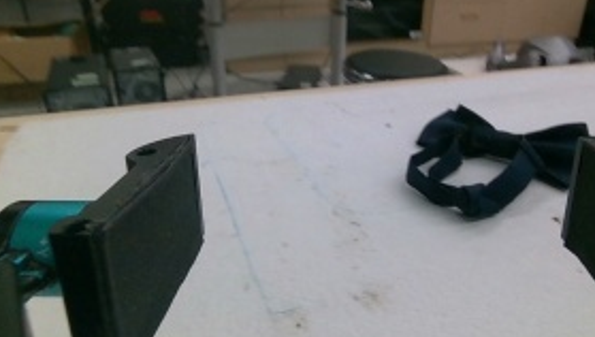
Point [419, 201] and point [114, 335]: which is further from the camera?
point [419, 201]
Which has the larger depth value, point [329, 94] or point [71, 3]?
point [71, 3]
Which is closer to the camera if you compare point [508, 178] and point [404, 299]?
point [404, 299]
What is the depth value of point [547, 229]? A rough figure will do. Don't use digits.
ten inches
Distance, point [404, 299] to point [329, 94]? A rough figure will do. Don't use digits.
eleven inches
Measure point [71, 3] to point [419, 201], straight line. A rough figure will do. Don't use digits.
one hundred seventeen inches
